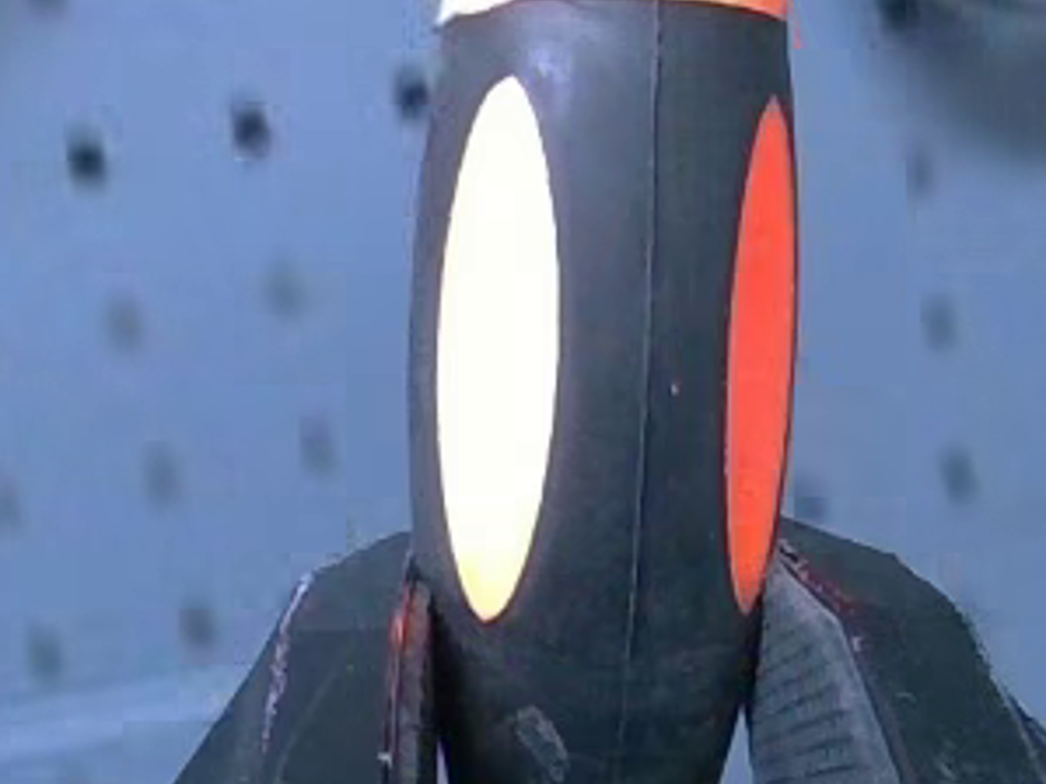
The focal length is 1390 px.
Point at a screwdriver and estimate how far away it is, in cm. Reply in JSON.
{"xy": [603, 264], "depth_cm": 7.9}
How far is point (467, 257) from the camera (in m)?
0.08
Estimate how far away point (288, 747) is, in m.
0.07
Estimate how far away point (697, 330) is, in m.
0.08
